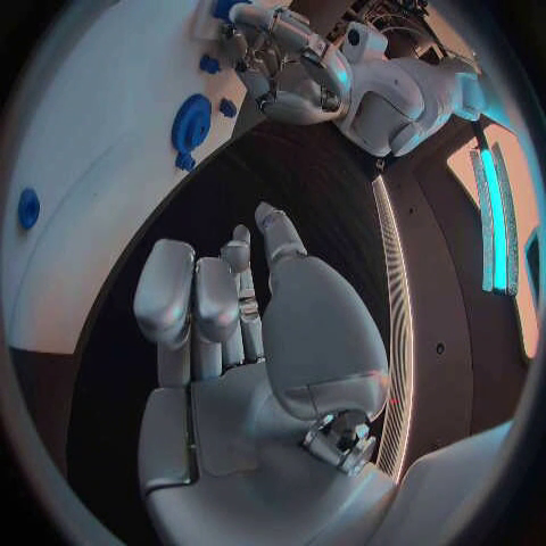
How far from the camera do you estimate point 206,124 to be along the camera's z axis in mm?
147

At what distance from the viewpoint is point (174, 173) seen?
17.9 centimetres

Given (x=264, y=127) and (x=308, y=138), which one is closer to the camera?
(x=264, y=127)

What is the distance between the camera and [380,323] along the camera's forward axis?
113.5 centimetres

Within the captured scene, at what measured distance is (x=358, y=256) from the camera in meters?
1.20

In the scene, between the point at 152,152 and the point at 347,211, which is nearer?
the point at 152,152

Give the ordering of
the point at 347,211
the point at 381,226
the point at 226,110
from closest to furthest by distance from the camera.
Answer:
the point at 226,110
the point at 347,211
the point at 381,226

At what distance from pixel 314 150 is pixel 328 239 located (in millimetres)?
879

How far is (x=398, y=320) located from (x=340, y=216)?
37.98 inches

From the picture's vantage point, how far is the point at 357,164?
6.658 feet

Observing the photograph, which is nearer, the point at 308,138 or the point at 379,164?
the point at 308,138

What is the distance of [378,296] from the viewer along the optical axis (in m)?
1.21

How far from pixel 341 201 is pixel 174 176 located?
1.46 meters

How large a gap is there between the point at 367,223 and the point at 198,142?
1.84 metres

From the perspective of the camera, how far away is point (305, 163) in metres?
1.18

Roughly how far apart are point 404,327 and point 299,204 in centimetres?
127.8

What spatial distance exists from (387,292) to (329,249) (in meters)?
0.94

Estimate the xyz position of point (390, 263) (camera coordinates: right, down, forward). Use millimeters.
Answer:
(1371, -84, 1403)

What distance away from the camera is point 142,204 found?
5.70 inches

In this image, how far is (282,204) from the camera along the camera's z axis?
90.5cm

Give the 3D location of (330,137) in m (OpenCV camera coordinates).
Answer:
(0.887, -1.569, 1.776)

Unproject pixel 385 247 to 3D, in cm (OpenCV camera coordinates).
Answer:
(140.8, -24.6, 153.5)

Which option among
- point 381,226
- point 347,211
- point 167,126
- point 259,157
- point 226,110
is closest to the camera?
point 167,126
